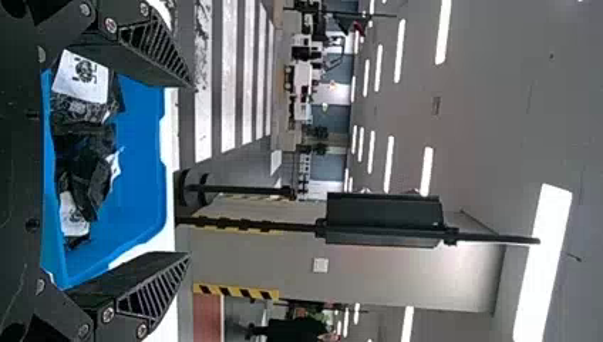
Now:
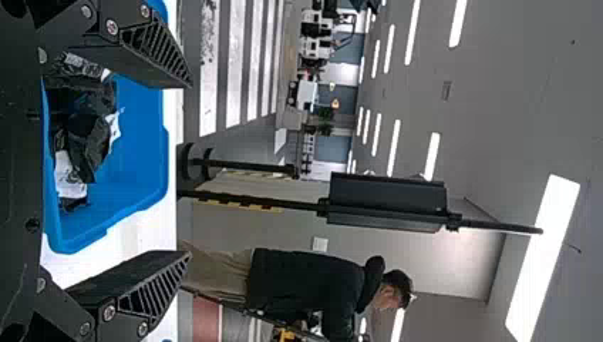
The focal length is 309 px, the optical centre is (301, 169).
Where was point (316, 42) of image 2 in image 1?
[307, 64]
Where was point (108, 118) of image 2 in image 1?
[109, 159]
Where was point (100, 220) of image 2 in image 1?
[102, 255]
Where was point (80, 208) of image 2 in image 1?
[83, 245]
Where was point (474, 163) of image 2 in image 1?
[468, 175]
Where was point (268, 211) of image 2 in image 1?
[266, 234]
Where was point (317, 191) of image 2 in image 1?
[314, 212]
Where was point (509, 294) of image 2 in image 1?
[514, 306]
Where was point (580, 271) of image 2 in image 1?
[581, 280]
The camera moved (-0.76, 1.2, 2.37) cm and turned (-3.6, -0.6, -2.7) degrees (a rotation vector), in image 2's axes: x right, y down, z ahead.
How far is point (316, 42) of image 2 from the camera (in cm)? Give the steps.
Same point in image 1: (307, 64)
Lens distortion: small
With the camera's turn undone = (307, 64) rotated by (3.6, 0.6, 2.7) degrees = (316, 42)
Shift in x = 316 - 316 = 0 px, too small to triangulate
Estimated depth ~ 868.6 cm
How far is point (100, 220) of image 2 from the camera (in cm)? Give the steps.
Same point in image 1: (102, 255)
Lens distortion: small
With the camera's turn undone = (102, 255) rotated by (3.6, 0.6, 2.7) degrees = (106, 225)
Shift in x = 106 - 100 = 6 px, too small to triangulate
Estimated depth ~ 40.5 cm
